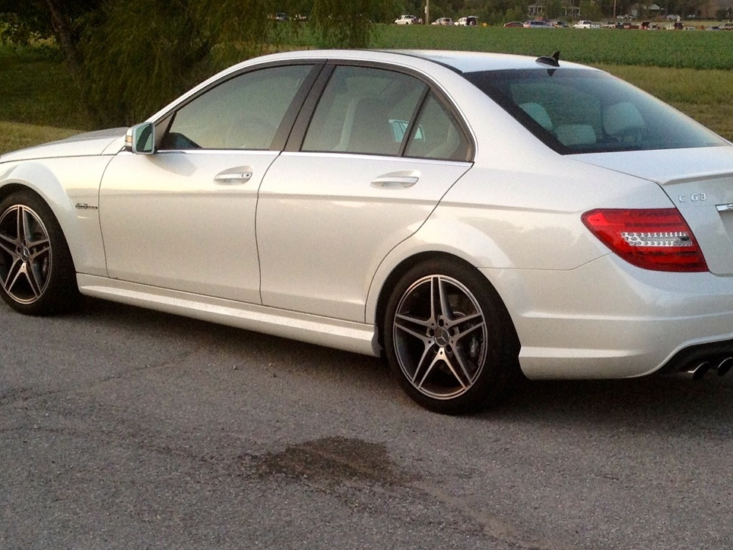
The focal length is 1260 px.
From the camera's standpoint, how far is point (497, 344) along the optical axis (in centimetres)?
521

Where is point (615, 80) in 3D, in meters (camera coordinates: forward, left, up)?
(6.37, -1.27, 0.99)

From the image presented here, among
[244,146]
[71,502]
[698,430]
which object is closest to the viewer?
[71,502]

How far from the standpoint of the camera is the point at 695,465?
477 centimetres

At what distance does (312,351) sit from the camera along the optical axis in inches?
265

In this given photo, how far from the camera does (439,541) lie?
4.01 meters

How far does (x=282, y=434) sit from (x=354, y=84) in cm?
186

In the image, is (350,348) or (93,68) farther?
(93,68)

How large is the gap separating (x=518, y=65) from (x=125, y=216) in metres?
2.24

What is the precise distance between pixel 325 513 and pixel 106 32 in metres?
17.6

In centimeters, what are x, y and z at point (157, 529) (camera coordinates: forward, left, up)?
(414, 69, -83)

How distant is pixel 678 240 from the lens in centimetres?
488

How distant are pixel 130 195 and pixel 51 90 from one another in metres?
20.4

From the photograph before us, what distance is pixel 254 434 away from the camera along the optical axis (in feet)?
17.0

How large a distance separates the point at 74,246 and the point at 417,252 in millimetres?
2450

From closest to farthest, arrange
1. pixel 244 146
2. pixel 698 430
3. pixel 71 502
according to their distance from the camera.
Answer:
pixel 71 502
pixel 698 430
pixel 244 146

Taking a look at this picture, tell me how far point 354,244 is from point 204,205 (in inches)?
39.7

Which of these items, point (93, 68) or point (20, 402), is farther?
point (93, 68)

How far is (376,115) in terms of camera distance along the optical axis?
594 cm

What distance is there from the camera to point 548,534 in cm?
406

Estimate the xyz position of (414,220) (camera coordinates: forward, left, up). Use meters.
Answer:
(5.46, -0.21, 0.24)

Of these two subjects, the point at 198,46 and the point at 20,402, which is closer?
the point at 20,402

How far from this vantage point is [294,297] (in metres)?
5.98
